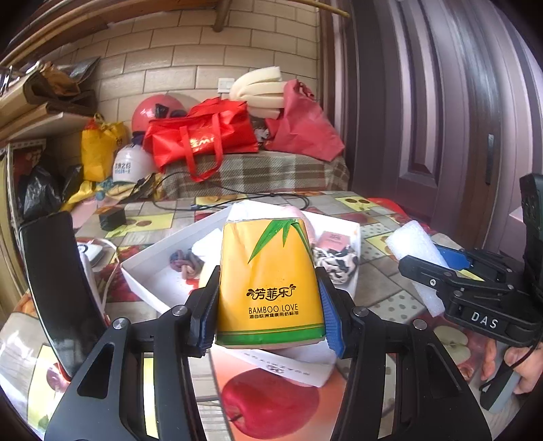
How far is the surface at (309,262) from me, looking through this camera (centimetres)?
10.5 centimetres
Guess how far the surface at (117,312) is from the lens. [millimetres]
180 millimetres
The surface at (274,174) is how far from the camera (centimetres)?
76.0 centimetres
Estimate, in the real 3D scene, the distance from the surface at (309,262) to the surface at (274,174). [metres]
0.684 metres
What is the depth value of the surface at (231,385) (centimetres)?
12.9 centimetres
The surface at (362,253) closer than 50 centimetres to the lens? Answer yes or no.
yes
